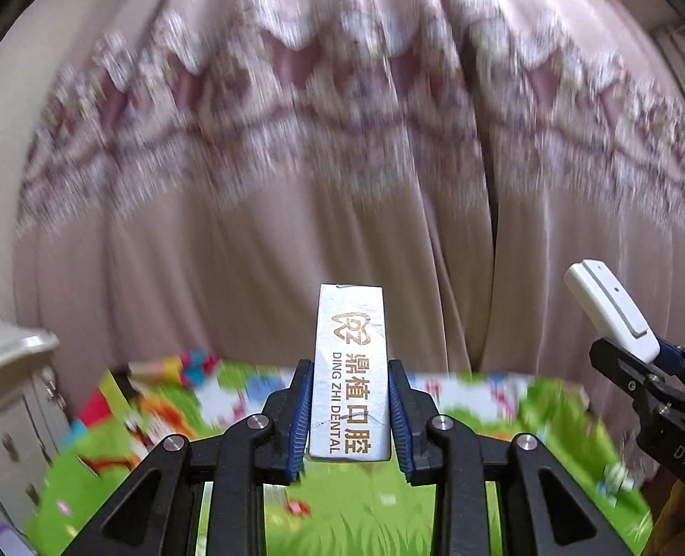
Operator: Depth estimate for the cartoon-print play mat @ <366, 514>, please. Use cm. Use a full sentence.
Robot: The estimated depth of the cartoon-print play mat @ <366, 514> from the camera is 28.1 centimeters.
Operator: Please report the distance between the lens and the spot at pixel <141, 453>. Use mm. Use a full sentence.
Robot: The estimated depth of the spot at pixel <141, 453> from the camera is 311 millimeters.
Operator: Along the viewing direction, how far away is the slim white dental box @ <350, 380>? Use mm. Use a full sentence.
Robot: Measured from the camera, the slim white dental box @ <350, 380> is 105 millimeters away.
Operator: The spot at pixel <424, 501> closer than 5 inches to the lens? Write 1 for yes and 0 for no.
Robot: 0
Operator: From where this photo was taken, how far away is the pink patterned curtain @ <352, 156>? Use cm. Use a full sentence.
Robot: Measured from the camera, the pink patterned curtain @ <352, 156> is 53.7 centimeters away.
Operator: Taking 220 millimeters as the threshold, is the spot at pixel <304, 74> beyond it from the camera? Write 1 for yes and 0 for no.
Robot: 1
